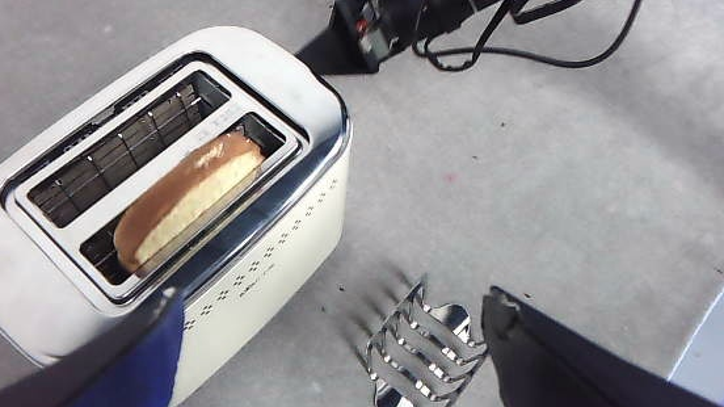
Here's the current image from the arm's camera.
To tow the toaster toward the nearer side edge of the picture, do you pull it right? No
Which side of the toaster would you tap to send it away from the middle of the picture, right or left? Right
